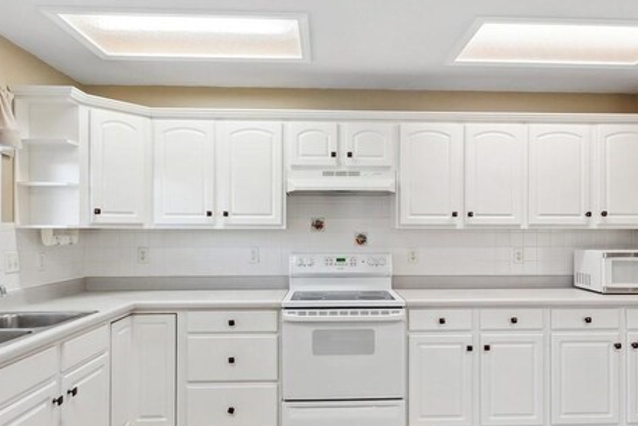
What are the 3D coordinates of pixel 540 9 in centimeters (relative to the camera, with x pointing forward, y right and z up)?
(224, 111, 102)

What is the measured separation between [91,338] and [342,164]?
1857mm

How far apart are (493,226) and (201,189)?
2086mm

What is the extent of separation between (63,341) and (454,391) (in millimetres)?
2222

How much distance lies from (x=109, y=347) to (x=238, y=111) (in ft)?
5.57

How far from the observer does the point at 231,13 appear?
2.35m

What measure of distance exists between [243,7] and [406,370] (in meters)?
2.29

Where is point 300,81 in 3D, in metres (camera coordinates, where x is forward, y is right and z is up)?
(3.35, -0.13, 0.95)

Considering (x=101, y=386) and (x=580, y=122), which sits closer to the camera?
(x=101, y=386)

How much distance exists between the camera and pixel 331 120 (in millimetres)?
3238

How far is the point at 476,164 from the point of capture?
3217 mm

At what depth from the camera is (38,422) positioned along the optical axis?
1.95 meters

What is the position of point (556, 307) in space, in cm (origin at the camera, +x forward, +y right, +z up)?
(288, 153, -61)

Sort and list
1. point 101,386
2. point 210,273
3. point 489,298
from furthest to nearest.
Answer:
point 210,273
point 489,298
point 101,386

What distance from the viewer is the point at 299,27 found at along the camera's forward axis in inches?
97.5

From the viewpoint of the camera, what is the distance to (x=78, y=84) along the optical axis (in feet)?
11.4

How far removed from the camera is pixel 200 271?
350 centimetres

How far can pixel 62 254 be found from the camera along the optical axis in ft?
10.4

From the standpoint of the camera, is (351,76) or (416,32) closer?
(416,32)

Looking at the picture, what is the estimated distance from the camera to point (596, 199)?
3192mm

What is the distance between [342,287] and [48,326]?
185cm

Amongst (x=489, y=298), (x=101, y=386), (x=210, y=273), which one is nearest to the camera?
(x=101, y=386)

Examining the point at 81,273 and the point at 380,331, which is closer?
the point at 380,331
